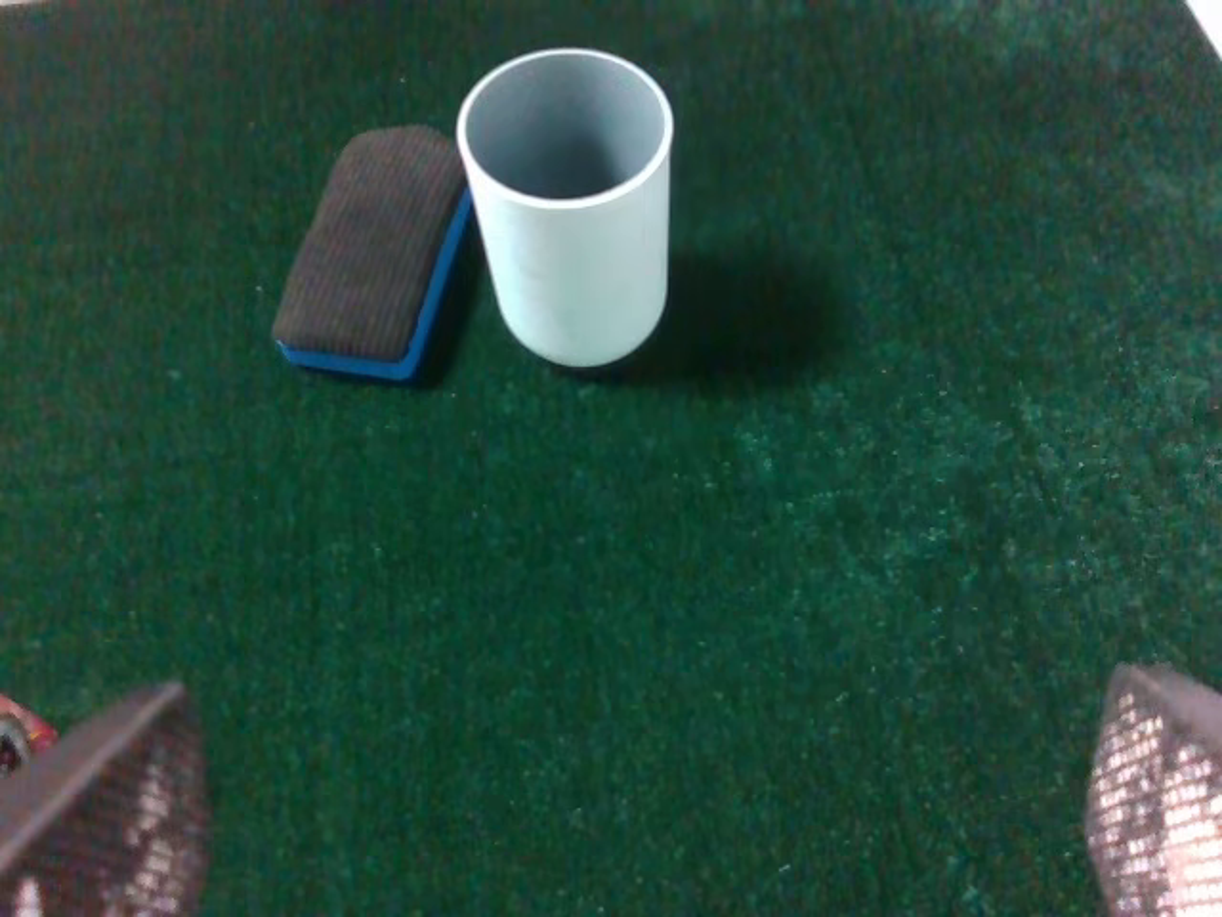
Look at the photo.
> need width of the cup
Best guess: 6.7 cm.
